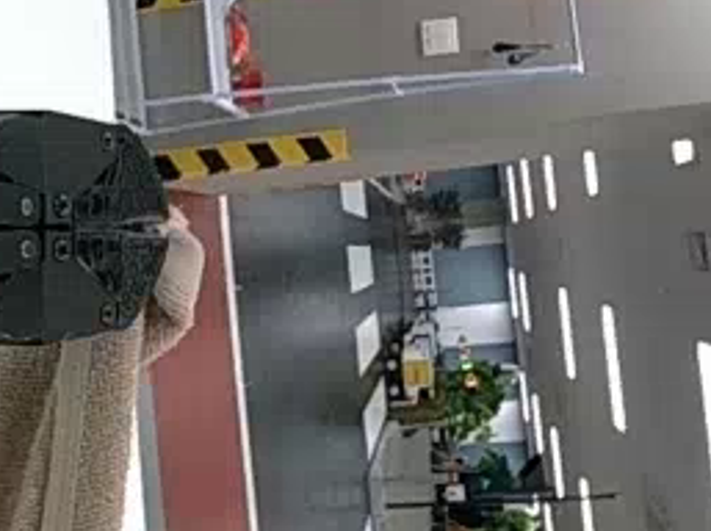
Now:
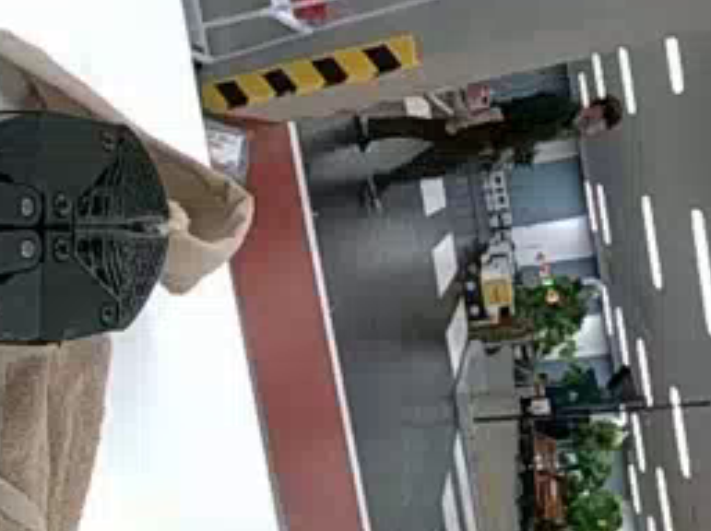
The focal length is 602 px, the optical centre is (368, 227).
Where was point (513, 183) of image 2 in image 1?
[440, 265]
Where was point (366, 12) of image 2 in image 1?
[301, 105]
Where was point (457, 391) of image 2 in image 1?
[371, 475]
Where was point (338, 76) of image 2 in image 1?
[271, 160]
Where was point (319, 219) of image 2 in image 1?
[242, 293]
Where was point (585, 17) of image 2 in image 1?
[501, 132]
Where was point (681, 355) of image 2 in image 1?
[591, 446]
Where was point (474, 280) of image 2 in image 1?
[395, 360]
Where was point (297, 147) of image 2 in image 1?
[226, 221]
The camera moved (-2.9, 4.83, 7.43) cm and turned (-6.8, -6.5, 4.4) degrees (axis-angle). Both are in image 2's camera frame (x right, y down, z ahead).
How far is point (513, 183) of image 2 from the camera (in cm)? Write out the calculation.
Match in image 1: (440, 265)
Lens distortion: small
Without the rotation = (440, 265) rotated by (6.8, 6.5, -4.4) degrees = (511, 185)
Shift in x = 511 - 513 = -2 px, too small to triangulate
Depth ≈ 1237.8 cm
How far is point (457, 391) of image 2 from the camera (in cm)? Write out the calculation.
Match in image 1: (371, 475)
Lens distortion: small
Without the rotation = (371, 475) rotated by (6.8, 6.5, -4.4) degrees = (454, 393)
Shift in x = 454 - 457 = -3 px, too small to triangulate
Depth ≈ 663.7 cm
